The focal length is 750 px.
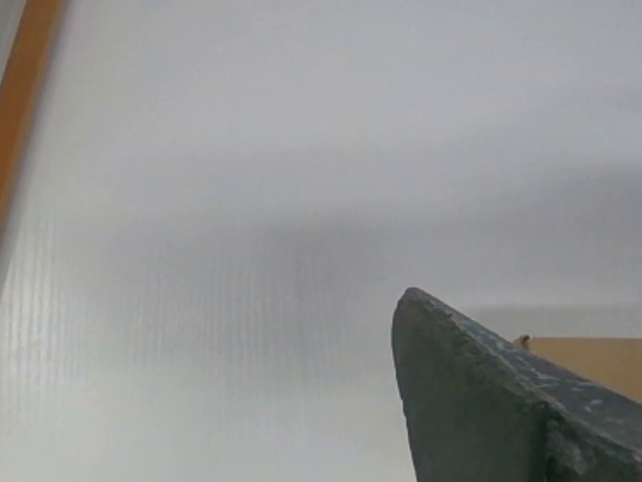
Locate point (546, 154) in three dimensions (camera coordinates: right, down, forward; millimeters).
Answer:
(136, -54, 481)

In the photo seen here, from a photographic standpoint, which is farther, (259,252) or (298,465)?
(259,252)

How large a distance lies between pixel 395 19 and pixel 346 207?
0.146 m

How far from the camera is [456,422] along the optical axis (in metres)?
0.116

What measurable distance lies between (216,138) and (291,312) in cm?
11.7

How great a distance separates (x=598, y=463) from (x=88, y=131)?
15.89 inches

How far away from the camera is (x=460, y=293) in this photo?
0.436 m

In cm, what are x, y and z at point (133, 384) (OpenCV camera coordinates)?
(-9.9, 7.5, 38.3)

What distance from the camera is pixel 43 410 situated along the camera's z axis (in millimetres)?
370

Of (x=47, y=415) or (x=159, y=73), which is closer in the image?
(x=47, y=415)

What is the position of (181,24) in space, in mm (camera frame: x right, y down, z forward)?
(-92, -142, 474)

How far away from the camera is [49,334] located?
0.385 metres

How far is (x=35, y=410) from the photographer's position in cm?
36.9

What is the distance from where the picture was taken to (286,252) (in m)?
0.426

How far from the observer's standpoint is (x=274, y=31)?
484 millimetres

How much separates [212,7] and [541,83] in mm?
220

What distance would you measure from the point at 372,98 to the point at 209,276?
0.158 metres

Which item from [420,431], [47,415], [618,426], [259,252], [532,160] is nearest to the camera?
[618,426]

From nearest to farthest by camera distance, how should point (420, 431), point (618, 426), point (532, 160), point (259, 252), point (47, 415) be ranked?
point (618, 426) < point (420, 431) < point (47, 415) < point (259, 252) < point (532, 160)

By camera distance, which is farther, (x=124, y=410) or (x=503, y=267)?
(x=503, y=267)

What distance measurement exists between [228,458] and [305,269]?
11.2 cm

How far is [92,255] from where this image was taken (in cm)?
40.5

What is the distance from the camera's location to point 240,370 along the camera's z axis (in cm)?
39.6
